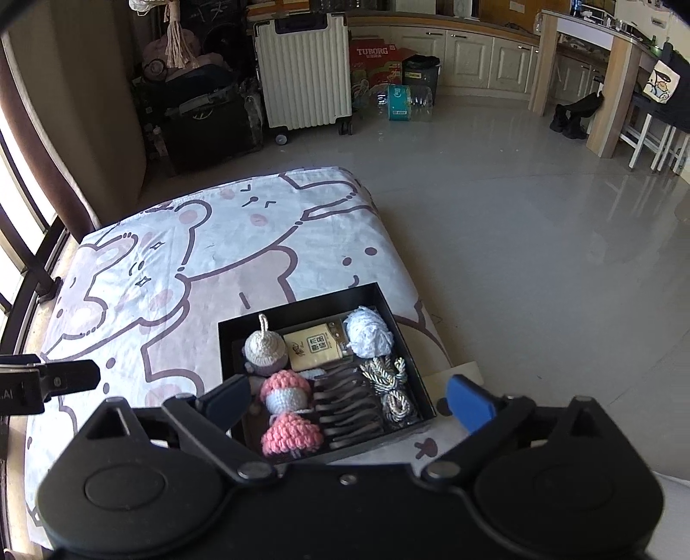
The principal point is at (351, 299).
Query: Give me the signed offset of the tan packet from the camera along each of the axes x right, y down, z forward, in cm.
Result: (-4.3, 5.7, 37.9)
Query: Give three numbers, x, y, z, in cm: the position of the white yarn ball relative to the camera, with axes x right, y down, z forward.
Result: (2.0, 3.7, 35.5)
Query: Identify the beige knitted charm and give its position relative to the camera as x, y, z in cm, using the axes x right, y down, z forward.
Result: (-9.4, 5.3, 33.8)
